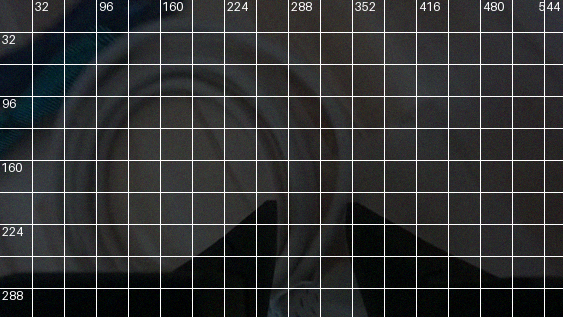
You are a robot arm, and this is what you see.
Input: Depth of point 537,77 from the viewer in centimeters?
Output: 9.7 cm
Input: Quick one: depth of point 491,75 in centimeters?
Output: 10.1 cm
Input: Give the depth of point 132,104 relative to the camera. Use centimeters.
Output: 15.8 cm
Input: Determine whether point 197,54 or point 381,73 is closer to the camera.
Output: Point 381,73
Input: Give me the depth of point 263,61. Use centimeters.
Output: 13.2 cm
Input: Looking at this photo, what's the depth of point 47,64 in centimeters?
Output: 16.5 cm
